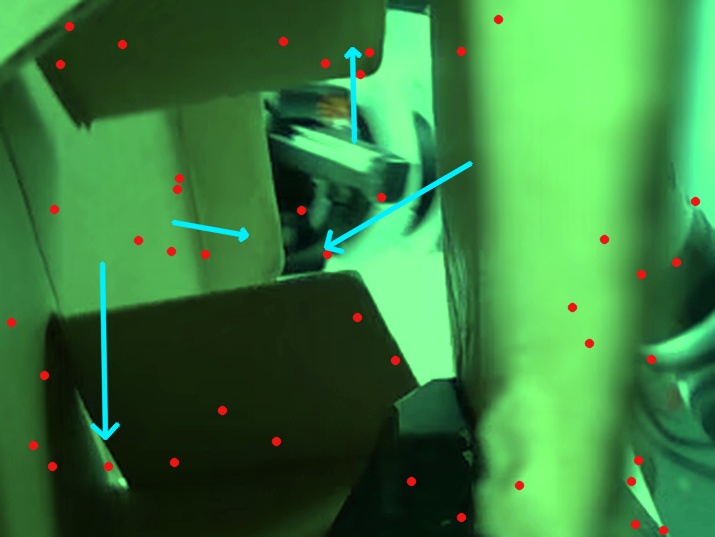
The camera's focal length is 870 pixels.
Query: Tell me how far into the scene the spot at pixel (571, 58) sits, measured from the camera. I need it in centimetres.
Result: 5.9
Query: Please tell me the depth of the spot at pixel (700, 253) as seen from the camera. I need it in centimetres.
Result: 37.4
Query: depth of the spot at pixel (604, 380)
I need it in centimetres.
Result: 6.1
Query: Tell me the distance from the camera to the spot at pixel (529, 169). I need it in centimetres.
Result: 6.2
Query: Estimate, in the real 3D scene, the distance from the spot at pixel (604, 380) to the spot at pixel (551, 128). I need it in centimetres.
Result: 1.8
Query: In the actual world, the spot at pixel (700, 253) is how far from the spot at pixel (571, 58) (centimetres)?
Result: 34.3
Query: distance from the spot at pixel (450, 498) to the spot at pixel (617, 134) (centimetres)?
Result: 3.4
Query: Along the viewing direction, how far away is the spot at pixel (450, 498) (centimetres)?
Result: 7.3
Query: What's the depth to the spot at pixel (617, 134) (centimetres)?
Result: 5.8
